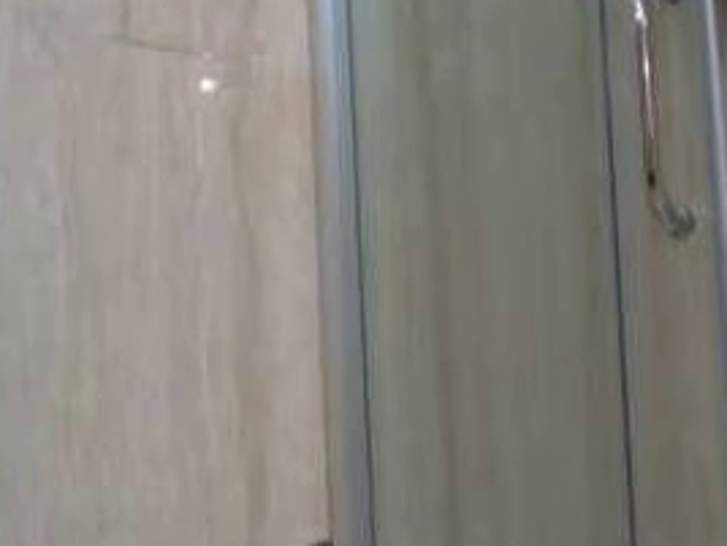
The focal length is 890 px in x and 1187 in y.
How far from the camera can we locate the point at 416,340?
911 mm

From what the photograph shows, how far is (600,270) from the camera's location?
0.702 m

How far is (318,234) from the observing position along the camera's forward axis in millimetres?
994

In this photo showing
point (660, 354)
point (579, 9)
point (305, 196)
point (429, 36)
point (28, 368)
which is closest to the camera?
point (660, 354)

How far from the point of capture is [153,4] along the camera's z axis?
3.006 feet

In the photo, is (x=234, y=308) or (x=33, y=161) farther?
(x=234, y=308)

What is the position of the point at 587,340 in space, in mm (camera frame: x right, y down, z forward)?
(190, 42, 715)

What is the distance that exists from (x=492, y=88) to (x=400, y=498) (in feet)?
1.092

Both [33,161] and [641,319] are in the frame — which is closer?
[641,319]

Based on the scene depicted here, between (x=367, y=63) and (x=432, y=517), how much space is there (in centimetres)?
37.9

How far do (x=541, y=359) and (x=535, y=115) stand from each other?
16.4cm

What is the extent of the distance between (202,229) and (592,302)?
1.355 ft

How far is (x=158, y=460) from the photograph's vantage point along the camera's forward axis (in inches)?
34.80

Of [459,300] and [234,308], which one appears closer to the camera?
[459,300]

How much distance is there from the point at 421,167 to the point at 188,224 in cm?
23.8

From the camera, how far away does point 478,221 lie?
83.5cm

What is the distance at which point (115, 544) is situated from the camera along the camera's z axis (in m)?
0.857

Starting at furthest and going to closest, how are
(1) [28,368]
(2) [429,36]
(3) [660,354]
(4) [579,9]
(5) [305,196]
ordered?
(5) [305,196], (2) [429,36], (1) [28,368], (4) [579,9], (3) [660,354]

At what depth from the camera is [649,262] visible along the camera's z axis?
0.670 metres

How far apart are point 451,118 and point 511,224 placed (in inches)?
4.96

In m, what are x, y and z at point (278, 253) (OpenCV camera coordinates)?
(-0.084, -0.016, 0.970)

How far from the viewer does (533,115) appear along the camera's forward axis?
778mm

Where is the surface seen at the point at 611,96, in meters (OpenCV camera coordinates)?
(0.202, -0.107, 0.686)
